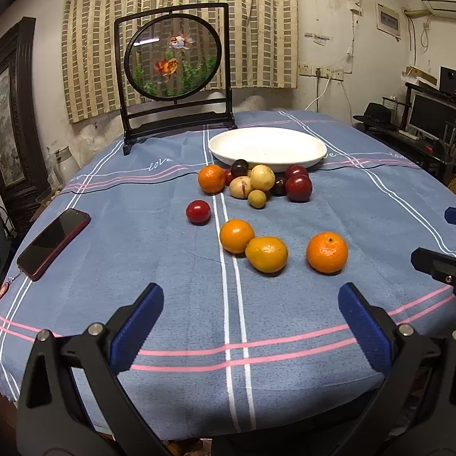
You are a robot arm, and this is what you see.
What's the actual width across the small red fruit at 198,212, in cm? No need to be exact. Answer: 3 centimetres wide.
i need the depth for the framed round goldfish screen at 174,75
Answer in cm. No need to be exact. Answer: 51 centimetres or so.
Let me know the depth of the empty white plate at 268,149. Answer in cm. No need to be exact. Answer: The camera is 48 centimetres from the empty white plate at 268,149.
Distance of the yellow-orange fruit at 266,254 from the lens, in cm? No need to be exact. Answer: It's 20 centimetres away.
